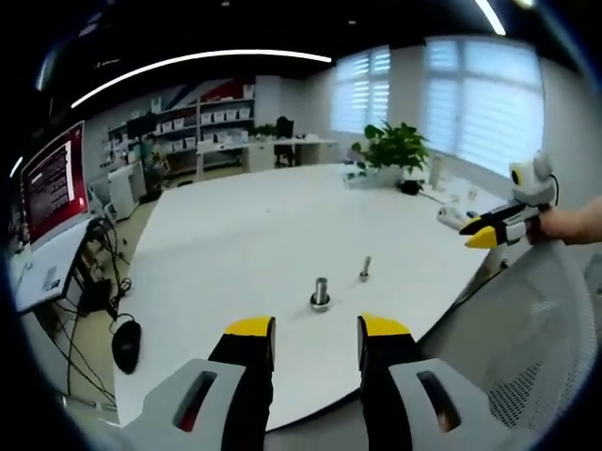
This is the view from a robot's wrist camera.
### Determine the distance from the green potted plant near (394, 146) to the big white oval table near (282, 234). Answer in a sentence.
The big white oval table near (282, 234) lies at a distance from the green potted plant near (394, 146) of about 73.3cm.

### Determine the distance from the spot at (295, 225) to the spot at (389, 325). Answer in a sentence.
The spot at (389, 325) lies at a distance from the spot at (295, 225) of about 53.2cm.

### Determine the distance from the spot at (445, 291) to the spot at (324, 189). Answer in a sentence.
The spot at (324, 189) lies at a distance from the spot at (445, 291) of about 69.4cm.

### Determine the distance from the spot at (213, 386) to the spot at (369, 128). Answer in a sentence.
The spot at (369, 128) lies at a distance from the spot at (213, 386) of about 114.0cm.

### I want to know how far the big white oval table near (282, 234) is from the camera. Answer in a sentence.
The big white oval table near (282, 234) has a depth from the camera of 56.4cm.

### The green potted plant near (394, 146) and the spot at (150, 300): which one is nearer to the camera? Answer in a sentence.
From the camera's viewpoint, the closer of the green potted plant near (394, 146) and the spot at (150, 300) is the spot at (150, 300).

